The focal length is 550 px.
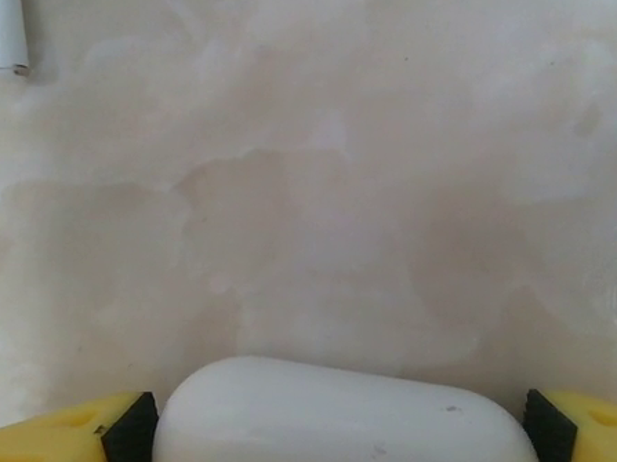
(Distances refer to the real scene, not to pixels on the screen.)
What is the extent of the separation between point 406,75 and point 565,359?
54 millimetres

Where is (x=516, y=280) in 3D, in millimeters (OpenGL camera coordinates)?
(34, -8, -87)

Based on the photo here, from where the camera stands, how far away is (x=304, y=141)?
3.45 inches

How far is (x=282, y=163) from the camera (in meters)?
0.09

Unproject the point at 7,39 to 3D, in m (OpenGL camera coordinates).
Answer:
(-0.047, 0.030, -0.085)

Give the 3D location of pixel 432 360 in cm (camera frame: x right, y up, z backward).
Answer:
(2.1, -2.2, -9.2)

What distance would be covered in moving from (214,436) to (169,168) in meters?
0.04

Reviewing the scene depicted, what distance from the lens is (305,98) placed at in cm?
8.6

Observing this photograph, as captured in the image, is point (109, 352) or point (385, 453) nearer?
point (385, 453)

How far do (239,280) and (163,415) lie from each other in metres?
0.02

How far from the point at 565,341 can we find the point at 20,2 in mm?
105

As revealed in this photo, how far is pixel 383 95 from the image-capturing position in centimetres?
8.5

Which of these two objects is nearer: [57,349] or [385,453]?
[385,453]

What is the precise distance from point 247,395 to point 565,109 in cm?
6.5

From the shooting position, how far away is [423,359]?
0.09m

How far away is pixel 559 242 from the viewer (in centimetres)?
8.5

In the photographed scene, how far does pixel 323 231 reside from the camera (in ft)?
0.29

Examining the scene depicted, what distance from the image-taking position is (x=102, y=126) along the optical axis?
0.09 meters

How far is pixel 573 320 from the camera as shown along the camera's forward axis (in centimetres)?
8.7
